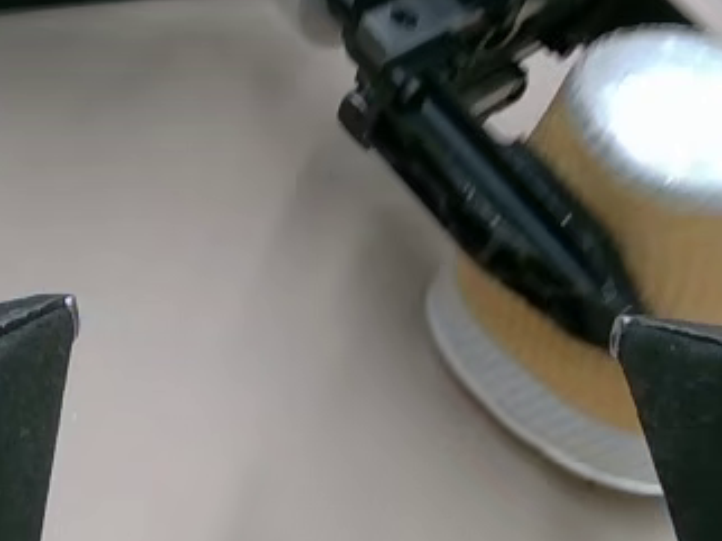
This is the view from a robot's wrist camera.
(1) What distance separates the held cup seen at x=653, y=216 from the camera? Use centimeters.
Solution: Approx. 17.9 centimeters
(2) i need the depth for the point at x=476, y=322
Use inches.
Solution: Approx. 8.8 inches
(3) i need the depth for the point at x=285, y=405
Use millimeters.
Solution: Approx. 226 millimeters
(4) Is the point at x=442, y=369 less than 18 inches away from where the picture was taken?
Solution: Yes
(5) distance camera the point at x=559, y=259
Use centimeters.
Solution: Approx. 17.9 centimeters
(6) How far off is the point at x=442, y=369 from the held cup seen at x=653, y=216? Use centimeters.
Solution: Approx. 8.0 centimeters
